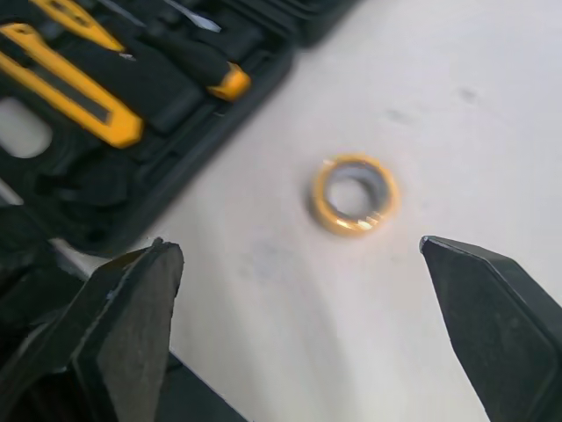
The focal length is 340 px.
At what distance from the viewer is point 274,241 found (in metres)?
0.188

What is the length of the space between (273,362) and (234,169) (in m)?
0.110

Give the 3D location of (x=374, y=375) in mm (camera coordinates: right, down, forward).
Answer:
(43, 76, 160)

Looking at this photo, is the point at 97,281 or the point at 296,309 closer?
the point at 97,281

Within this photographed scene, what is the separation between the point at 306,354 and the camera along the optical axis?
16.8cm

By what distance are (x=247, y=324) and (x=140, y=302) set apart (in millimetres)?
114

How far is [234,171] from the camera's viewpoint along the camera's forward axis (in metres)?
0.206

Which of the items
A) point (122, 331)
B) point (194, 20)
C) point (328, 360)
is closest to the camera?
point (122, 331)

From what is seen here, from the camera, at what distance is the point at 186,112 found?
195mm

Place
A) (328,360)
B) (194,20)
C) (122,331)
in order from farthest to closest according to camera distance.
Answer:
(194,20) > (328,360) > (122,331)

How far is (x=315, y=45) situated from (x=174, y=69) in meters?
0.096

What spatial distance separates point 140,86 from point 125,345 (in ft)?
0.581

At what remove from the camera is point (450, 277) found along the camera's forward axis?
8.6 centimetres

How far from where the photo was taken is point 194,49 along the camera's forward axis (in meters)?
0.202

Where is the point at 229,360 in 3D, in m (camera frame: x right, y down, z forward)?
(-0.026, 0.071, 0.168)

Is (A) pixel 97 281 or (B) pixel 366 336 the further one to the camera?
(B) pixel 366 336

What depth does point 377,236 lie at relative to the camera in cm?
18.4

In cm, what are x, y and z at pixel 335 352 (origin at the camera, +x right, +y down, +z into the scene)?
(2.6, 6.7, 16.7)

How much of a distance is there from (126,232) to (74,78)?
0.102 metres

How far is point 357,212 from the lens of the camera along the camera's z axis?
0.611ft

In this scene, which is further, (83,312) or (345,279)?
(345,279)

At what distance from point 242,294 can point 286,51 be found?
0.144 m

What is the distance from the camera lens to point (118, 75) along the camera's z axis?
202 millimetres
